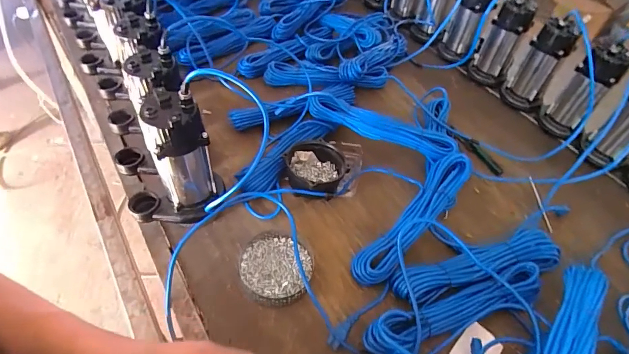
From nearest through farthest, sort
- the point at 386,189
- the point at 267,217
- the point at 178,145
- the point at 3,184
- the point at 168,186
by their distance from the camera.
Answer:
1. the point at 178,145
2. the point at 168,186
3. the point at 267,217
4. the point at 386,189
5. the point at 3,184

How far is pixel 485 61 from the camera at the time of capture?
1.114 meters

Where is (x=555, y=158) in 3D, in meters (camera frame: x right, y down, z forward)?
(0.615, -0.047, 0.937)

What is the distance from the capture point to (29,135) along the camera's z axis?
6.171ft

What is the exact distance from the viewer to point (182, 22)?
1.042 metres

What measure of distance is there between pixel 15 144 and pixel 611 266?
2398 mm

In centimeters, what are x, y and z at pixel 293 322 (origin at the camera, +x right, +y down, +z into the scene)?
(-3.6, 25.5, 64.7)

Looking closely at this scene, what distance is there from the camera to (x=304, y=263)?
26.86 inches

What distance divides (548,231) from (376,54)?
65.3 cm

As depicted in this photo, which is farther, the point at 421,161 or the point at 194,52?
the point at 194,52

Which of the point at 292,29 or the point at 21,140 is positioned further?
the point at 21,140

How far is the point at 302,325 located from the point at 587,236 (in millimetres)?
655

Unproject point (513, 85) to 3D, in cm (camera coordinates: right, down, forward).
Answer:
(58.0, -26.7, 107.4)

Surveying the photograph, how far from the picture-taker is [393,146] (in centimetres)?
89.9

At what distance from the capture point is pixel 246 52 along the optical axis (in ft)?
3.642

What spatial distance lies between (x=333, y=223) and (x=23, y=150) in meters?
1.852

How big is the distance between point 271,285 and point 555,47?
923 mm

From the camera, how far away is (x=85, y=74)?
976 mm

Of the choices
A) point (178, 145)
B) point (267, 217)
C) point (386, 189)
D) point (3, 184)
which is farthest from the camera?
point (3, 184)

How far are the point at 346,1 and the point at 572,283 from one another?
121.8cm

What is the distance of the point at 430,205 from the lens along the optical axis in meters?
0.740

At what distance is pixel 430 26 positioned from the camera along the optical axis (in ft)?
4.123

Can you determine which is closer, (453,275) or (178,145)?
(178,145)
